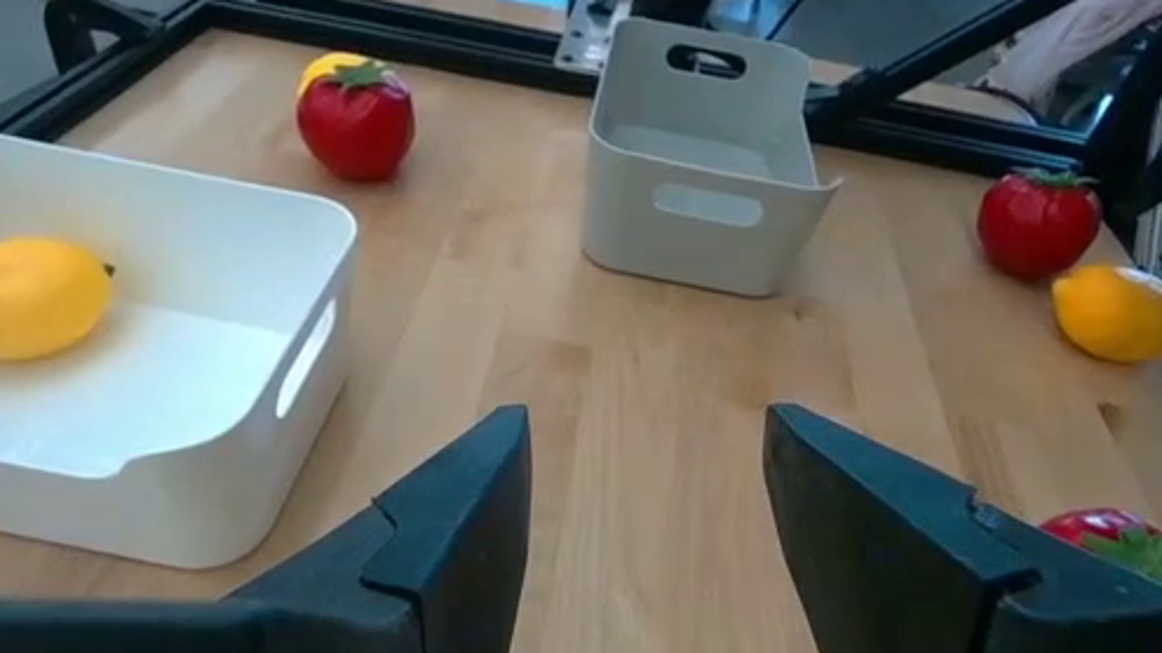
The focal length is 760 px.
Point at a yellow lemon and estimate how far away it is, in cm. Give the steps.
Location: (12, 294)
Edges: (11, 238), (11, 360)
Size in the image = 360 - 238 = 122 px
Physical size: about 5.1 cm
Distance from the camera = focal length * physical size / size in the image = 760 * 5.1 / 122 = 31.8 cm
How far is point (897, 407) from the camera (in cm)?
39.5
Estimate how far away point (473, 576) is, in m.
0.074
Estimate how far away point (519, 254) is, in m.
0.443
